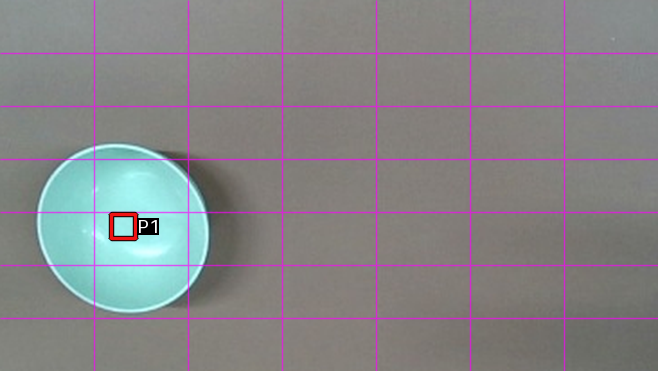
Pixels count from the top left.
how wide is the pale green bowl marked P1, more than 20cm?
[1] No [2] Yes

1

